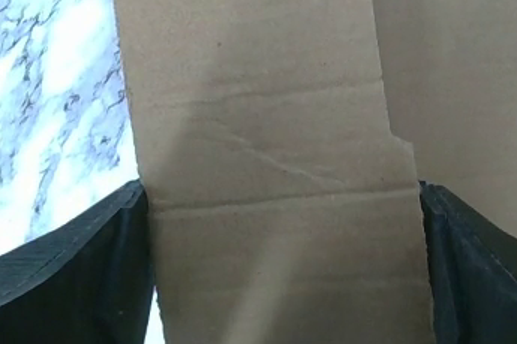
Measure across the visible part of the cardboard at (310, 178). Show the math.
Actual size ≈ 5.8 cm
Edge pixels: (153, 203), (412, 163)
Apparent size = √((412 − 153)² + (203 − 163)²) = 262 px
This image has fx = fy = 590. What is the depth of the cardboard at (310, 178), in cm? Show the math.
Depth = focal length × actual size / apparent size = 590 × 5.8 / 262 = 13.1 cm
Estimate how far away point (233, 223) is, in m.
0.129
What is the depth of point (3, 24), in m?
0.239
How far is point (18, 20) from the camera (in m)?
0.237
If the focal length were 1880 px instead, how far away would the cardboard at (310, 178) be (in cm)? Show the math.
Depth = focal length × actual size / apparent size = 1880 × 5.8 / 262 = 41.6 cm
